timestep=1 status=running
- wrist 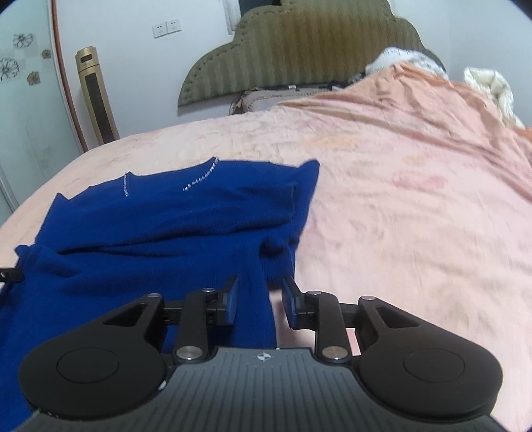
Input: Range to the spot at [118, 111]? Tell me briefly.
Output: About 127.7 cm.
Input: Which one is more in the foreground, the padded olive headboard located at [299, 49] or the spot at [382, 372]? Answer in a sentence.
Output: That's the spot at [382, 372].
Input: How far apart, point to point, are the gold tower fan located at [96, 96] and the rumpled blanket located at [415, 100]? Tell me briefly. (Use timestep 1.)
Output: Around 143.8 cm, point to point.
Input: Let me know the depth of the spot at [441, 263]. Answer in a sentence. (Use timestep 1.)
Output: That's 17.1 cm.
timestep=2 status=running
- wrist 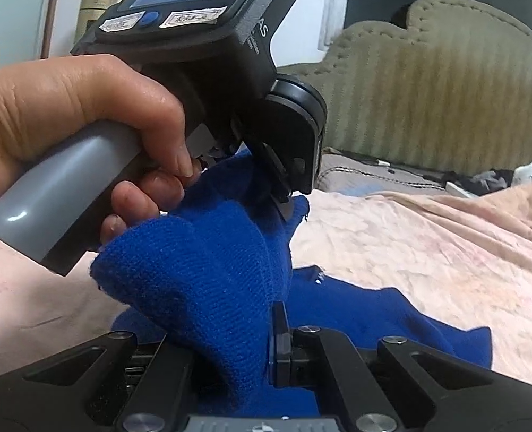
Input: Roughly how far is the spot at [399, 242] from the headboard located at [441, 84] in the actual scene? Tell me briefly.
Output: ~120.2 cm
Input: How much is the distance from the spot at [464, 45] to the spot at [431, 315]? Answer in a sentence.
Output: My estimate is 147.6 cm.
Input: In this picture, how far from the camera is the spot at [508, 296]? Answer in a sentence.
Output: It's about 39.7 cm away.
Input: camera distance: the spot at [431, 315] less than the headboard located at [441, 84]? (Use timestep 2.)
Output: yep
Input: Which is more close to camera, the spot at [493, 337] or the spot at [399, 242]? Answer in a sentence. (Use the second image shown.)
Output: That would be the spot at [493, 337].
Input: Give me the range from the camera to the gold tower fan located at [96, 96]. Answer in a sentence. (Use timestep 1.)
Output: It's 98.9 cm away.
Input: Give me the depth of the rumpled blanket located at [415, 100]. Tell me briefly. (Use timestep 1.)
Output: 50.3 cm from the camera.
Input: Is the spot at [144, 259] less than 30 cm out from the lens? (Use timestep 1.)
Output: yep
